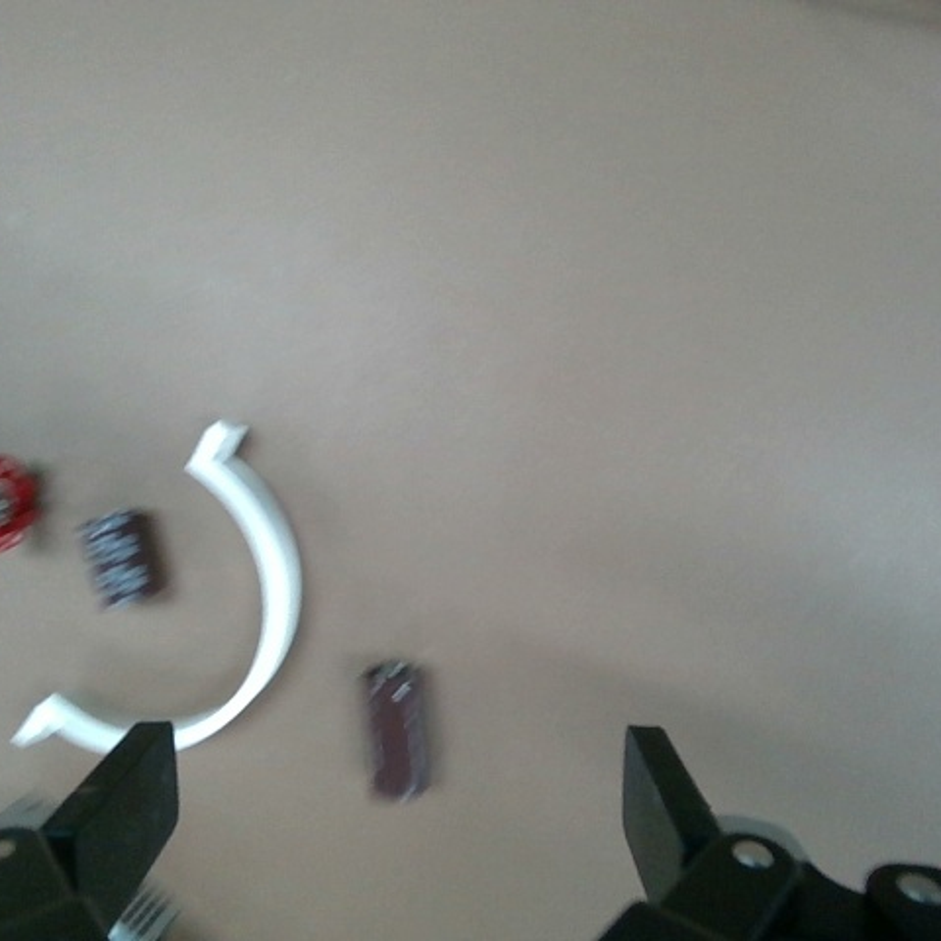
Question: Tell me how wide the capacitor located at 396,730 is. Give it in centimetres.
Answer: 2.9 cm

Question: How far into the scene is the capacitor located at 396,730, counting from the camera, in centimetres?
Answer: 37.5 cm

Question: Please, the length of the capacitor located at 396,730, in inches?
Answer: 2.7 in

